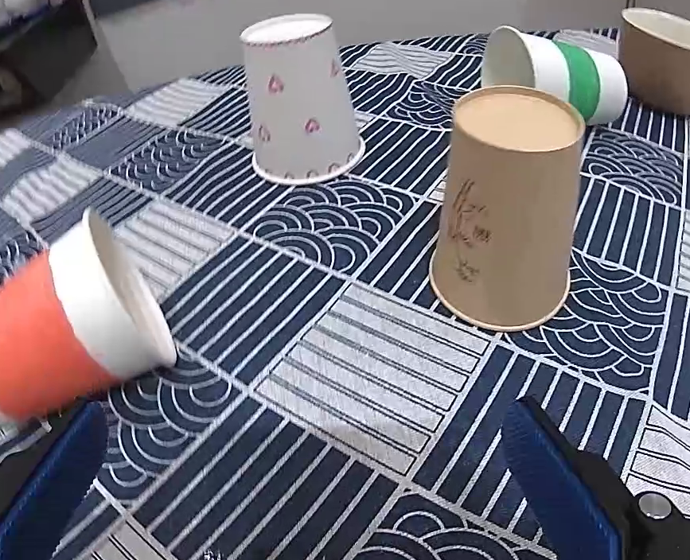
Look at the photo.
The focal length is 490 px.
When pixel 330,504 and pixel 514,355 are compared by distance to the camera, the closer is pixel 330,504.
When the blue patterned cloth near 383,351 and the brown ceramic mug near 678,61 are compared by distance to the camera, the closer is the blue patterned cloth.
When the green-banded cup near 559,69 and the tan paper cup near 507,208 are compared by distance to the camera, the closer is the tan paper cup.
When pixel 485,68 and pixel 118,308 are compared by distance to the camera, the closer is pixel 118,308.
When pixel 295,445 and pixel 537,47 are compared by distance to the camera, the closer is pixel 295,445.
